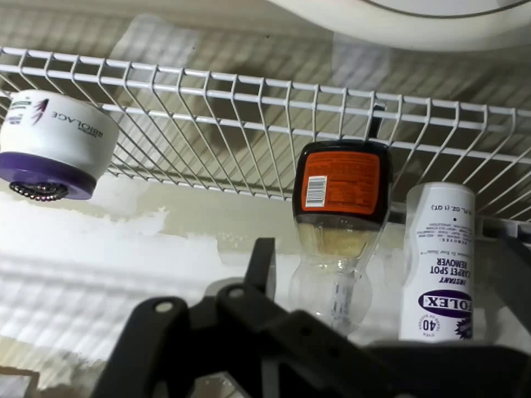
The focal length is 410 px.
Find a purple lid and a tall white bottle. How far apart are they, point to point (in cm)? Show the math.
Purple lid: pixel (42, 171), depth ~ 38.3 cm
Tall white bottle: pixel (440, 260), depth ~ 43.8 cm
Difference across the image ~ 40.4 cm
Depth difference = 43.8 - 38.3 = 5.5 cm
Distance = sqrt(difference across the image**2 + depth difference**2) = sqrt(40.4**2 + 5.5**2) = 40.8 cm
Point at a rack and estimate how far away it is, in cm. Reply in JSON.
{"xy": [186, 72], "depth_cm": 37.8}
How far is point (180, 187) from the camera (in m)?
0.685
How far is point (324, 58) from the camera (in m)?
0.766
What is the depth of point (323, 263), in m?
0.410
